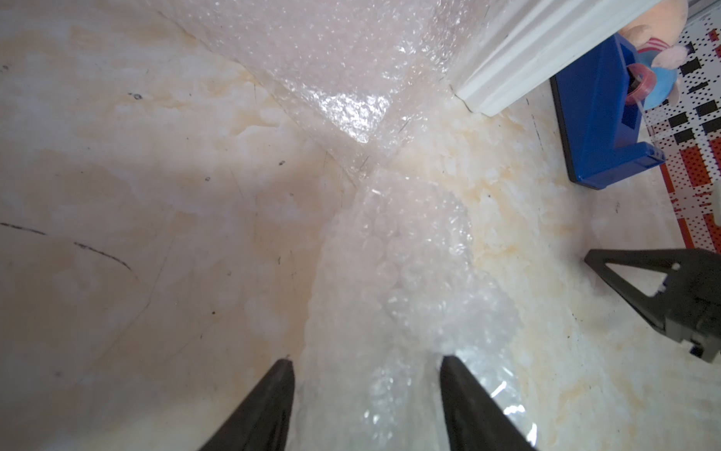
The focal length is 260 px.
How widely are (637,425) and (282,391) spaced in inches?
14.80

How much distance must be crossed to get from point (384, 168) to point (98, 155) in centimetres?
15.6

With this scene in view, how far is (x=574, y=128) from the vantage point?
0.30m

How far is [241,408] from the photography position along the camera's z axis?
0.07 metres

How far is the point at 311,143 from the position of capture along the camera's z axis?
171 mm

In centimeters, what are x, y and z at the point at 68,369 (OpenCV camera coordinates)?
(-11.8, 5.4, 10.7)

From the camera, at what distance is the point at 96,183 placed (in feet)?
0.40

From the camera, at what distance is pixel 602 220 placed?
0.31m

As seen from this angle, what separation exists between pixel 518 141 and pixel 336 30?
21.4 cm

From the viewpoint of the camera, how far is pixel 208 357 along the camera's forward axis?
4.96 inches

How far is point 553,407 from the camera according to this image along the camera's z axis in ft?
0.70

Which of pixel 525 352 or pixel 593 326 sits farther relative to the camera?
pixel 593 326

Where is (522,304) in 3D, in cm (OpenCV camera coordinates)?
(14.1, 6.4, 22.4)

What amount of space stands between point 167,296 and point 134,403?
4.1 cm

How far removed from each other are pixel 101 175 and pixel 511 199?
0.29m

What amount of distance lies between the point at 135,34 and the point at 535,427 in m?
0.36

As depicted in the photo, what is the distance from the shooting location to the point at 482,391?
0.244 ft

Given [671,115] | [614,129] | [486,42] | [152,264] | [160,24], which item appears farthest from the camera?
[671,115]

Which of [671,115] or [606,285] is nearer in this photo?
[606,285]

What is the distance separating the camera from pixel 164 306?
123 millimetres

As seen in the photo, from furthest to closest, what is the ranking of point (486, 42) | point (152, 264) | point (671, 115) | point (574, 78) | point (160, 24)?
point (671, 115) → point (574, 78) → point (486, 42) → point (160, 24) → point (152, 264)

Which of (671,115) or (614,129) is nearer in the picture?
(614,129)

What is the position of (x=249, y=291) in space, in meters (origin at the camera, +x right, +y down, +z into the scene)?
(-0.059, 0.033, 0.139)
